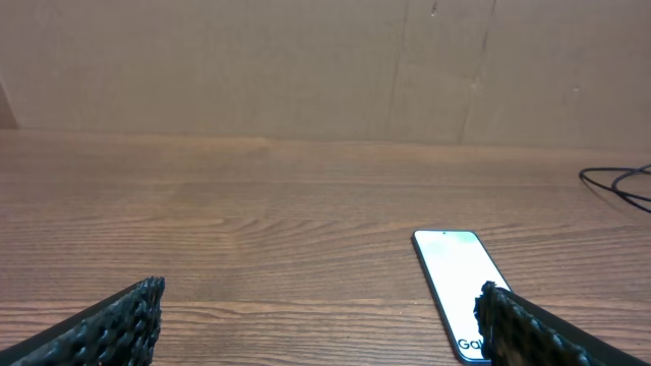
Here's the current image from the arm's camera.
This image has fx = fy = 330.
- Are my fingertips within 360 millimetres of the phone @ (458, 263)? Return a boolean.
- True
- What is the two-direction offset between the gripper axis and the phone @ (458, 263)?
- Right 136 millimetres, down 150 millimetres
